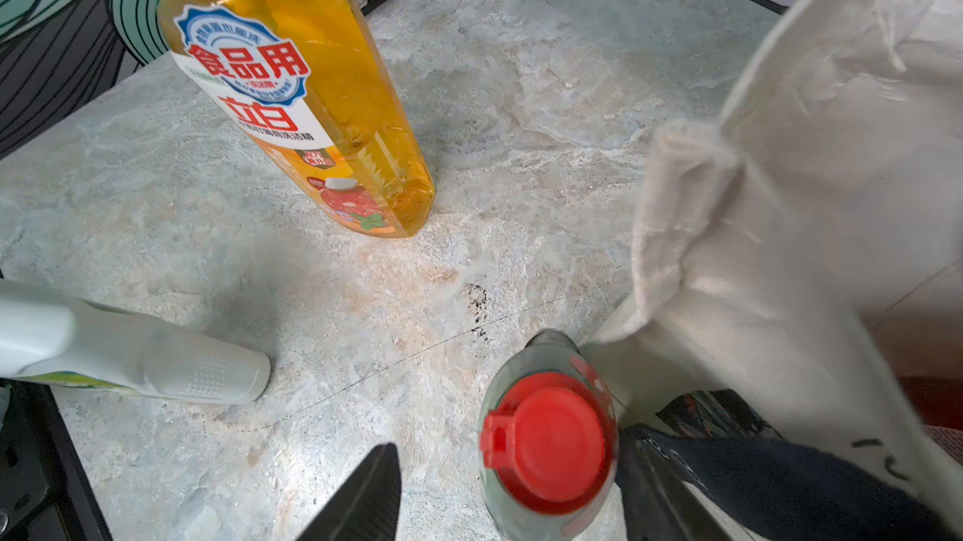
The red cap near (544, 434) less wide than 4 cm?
Yes.

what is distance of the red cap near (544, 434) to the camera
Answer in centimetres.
Somewhere near 8.5 cm.

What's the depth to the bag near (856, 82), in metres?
The depth is 0.138 m.

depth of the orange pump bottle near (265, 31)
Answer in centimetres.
Looks like 16.2 cm.

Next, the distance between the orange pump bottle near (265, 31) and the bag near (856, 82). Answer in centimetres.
It comes to 23.0 cm.

